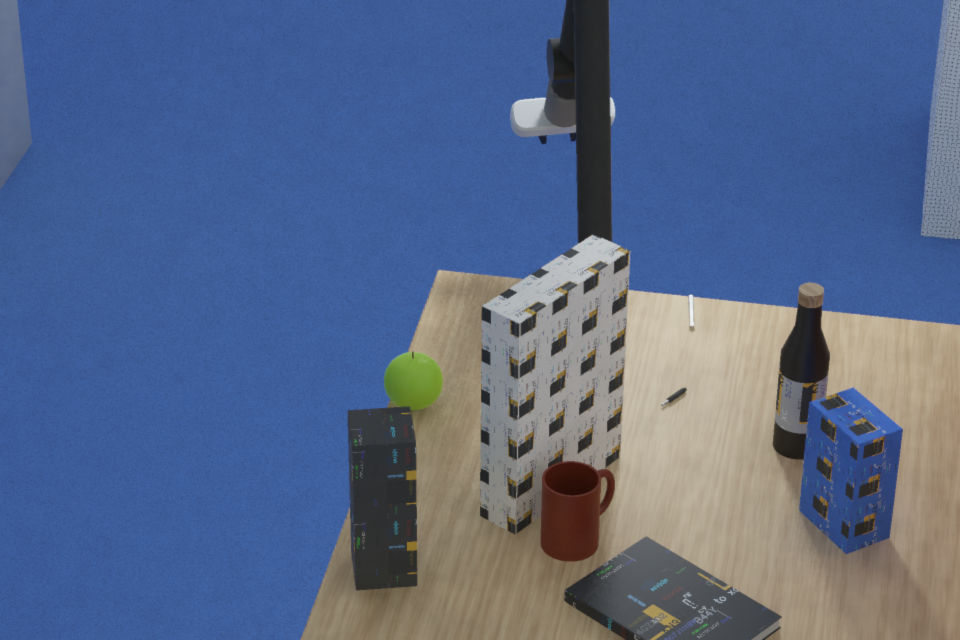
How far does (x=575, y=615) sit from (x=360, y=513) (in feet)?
0.89

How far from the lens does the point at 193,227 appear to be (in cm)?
531.3

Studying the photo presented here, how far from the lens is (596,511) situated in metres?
2.93

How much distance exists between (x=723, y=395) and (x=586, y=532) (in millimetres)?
385

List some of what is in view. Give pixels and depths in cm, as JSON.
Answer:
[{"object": "box", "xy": [383, 497], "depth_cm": 283.4}, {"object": "mug", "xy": [573, 509], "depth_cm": 290.9}]

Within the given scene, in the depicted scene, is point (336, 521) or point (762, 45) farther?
point (762, 45)

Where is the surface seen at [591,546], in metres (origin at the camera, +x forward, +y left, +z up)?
(2.952, -0.130, -0.265)

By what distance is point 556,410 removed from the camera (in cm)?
295.9

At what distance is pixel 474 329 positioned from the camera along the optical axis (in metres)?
3.36

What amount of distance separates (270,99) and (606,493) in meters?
2.95

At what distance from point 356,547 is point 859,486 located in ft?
1.92

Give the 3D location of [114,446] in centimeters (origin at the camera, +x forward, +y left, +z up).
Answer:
(466.7, 67.5, -23.4)

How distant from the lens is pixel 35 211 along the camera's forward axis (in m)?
5.36

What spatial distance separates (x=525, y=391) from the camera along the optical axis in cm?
288.9

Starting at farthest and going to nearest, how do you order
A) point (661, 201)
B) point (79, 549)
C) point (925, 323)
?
point (661, 201), point (79, 549), point (925, 323)

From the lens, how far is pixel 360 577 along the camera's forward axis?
289.4 centimetres

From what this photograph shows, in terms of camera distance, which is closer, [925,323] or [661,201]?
[925,323]

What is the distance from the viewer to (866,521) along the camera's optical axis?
2954 millimetres
